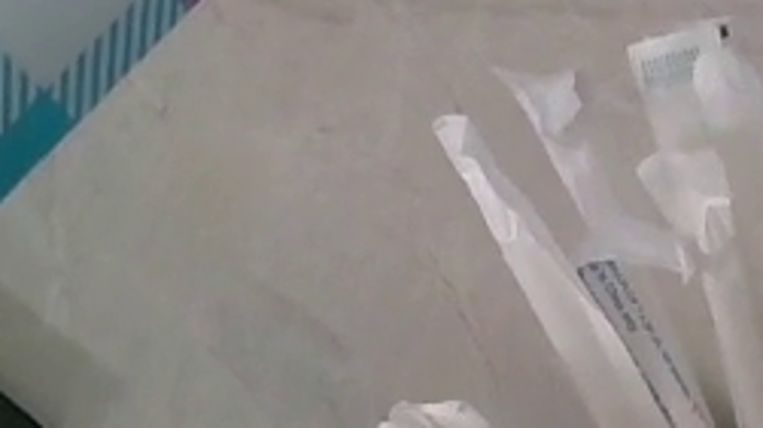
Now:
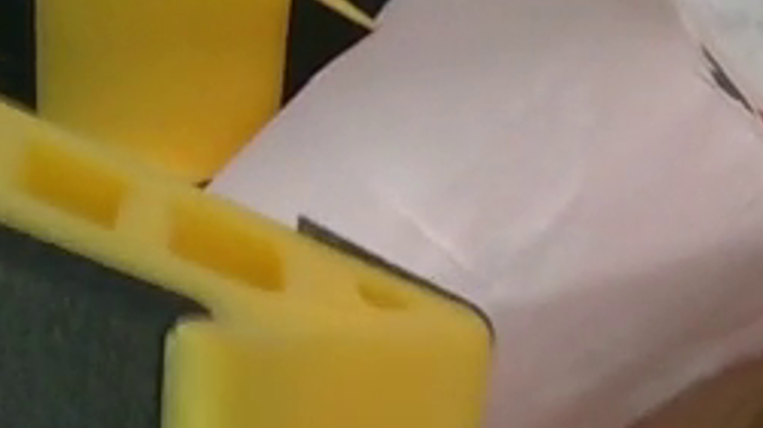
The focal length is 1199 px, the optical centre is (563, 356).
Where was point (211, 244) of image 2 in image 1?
moved
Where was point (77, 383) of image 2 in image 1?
moved
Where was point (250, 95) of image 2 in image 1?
out of view
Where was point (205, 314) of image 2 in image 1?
moved
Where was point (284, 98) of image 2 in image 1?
out of view
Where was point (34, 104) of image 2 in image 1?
out of view
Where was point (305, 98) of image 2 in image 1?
out of view
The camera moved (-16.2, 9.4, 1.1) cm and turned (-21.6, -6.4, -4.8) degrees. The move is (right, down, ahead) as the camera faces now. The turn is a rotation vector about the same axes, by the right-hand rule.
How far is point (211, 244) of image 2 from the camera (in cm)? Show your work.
Same point in image 1: it moved, so can't triangulate
Estimated depth ≈ 9.3 cm
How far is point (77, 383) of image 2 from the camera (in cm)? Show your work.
Same point in image 1: it moved, so can't triangulate
Estimated depth ≈ 7.7 cm
